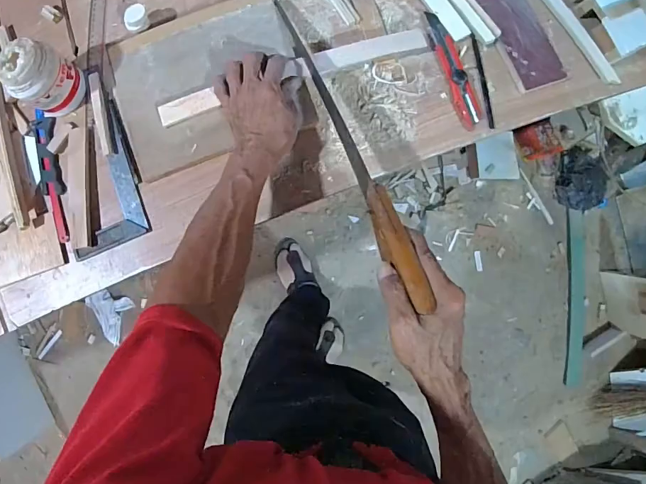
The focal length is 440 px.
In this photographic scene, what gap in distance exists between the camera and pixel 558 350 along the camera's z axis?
4.502 ft

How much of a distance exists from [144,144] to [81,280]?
0.202m

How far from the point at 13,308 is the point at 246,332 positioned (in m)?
0.825

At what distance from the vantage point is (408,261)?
0.390 meters

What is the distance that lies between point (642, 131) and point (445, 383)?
1.893ft

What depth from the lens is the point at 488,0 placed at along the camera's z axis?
0.539 metres

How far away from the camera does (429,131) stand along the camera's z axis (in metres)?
0.551

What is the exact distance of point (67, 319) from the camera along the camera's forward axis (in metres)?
1.238

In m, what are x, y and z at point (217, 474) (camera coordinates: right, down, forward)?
(-0.069, 0.158, 0.260)

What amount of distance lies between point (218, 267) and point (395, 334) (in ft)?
0.538

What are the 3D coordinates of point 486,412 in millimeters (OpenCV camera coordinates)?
(574, 571, 1343)

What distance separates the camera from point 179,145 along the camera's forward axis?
51.5 cm

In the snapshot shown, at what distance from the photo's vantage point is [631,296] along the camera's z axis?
3.885 ft

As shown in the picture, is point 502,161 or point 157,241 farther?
point 502,161

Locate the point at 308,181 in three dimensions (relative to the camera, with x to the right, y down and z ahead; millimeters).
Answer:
(-18, -75, 542)

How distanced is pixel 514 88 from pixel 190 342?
0.540 m

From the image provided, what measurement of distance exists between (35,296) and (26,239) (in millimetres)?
84

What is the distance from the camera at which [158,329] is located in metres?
0.303

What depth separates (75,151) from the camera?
0.513 m
